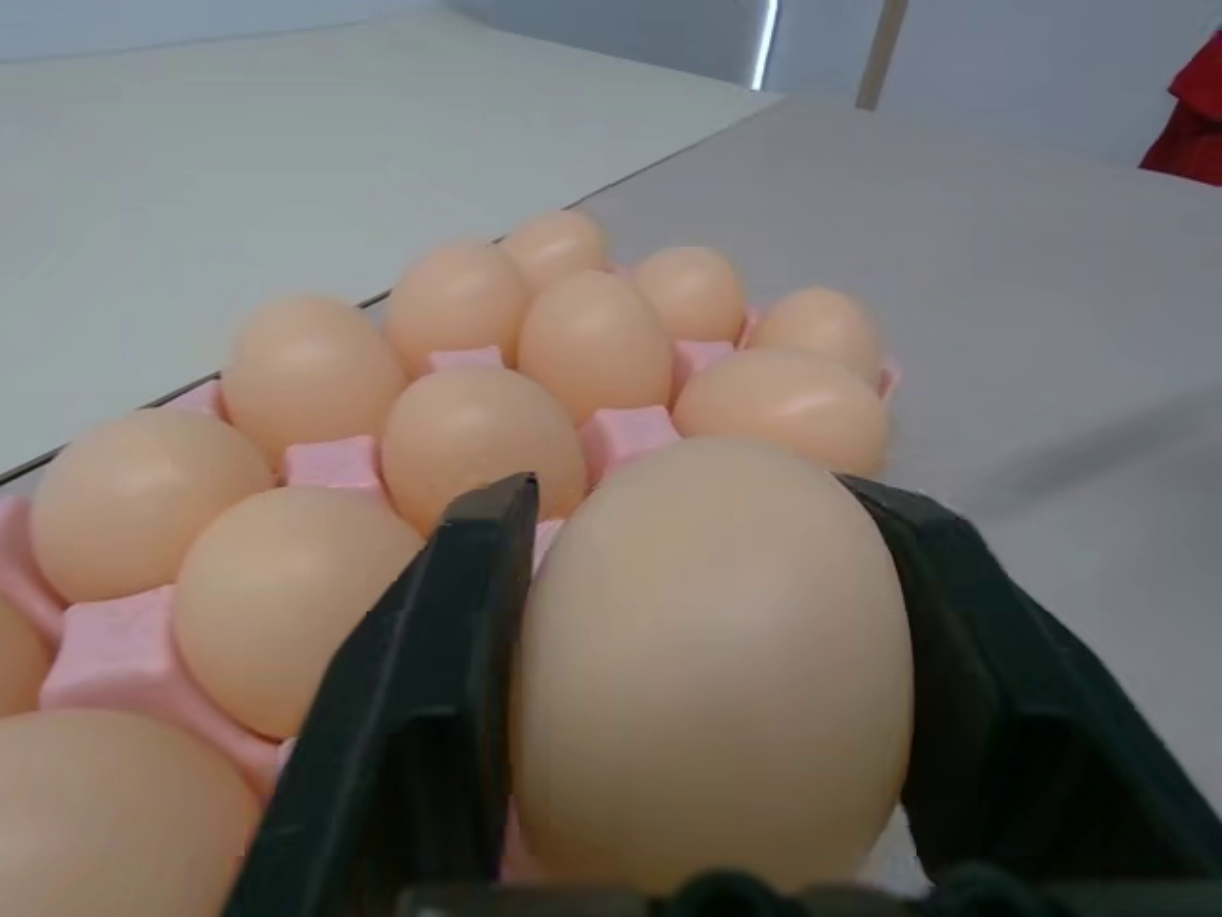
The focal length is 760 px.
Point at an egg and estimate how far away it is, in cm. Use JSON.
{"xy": [715, 677], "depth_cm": 6.4}
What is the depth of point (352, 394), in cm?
15.7
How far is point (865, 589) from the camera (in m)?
0.07
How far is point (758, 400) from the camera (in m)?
0.16
